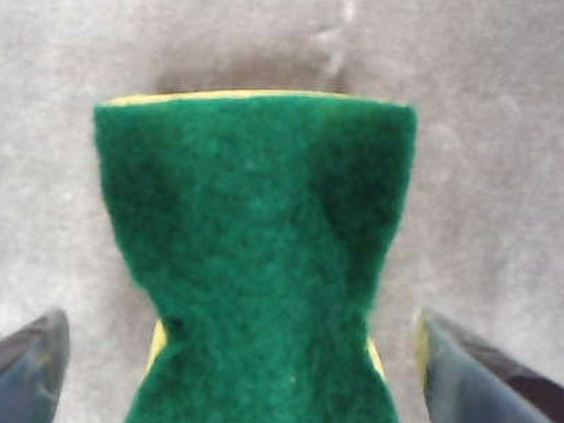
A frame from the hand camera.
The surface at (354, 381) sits 13.5 centimetres from the camera.
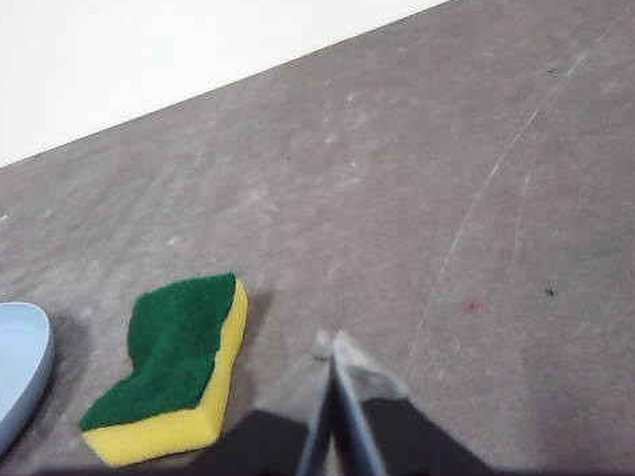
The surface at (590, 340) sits 25.6 centimetres from the camera.
